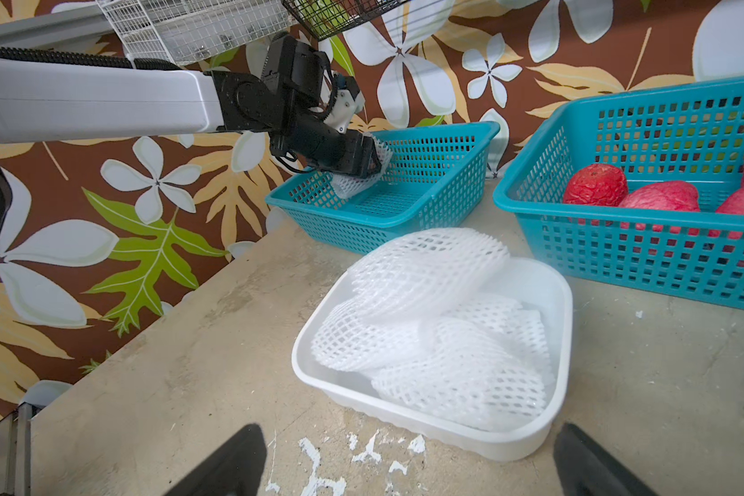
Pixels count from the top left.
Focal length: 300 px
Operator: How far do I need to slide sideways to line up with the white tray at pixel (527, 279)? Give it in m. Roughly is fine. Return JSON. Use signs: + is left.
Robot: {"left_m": -0.11}
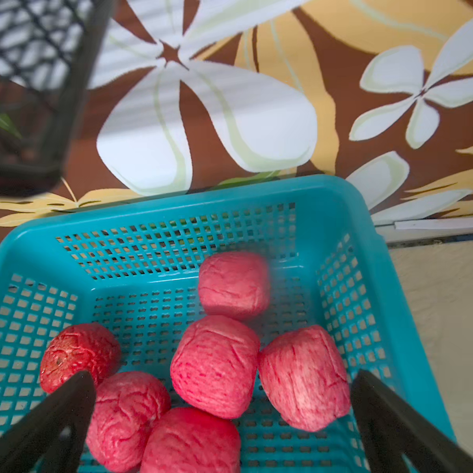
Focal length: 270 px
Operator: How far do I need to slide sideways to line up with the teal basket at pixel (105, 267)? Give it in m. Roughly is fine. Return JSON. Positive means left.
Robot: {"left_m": 0.14}
